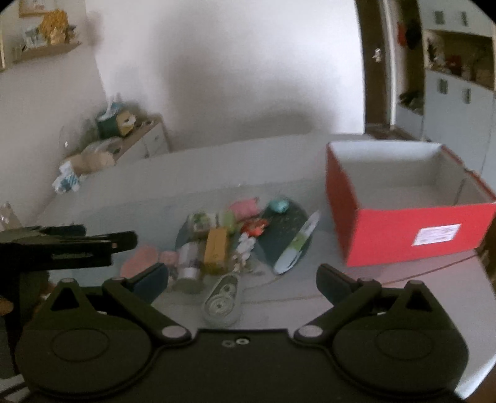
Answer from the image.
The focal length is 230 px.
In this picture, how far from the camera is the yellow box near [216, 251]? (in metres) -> 0.301 metres
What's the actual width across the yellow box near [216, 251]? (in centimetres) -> 3.0 centimetres
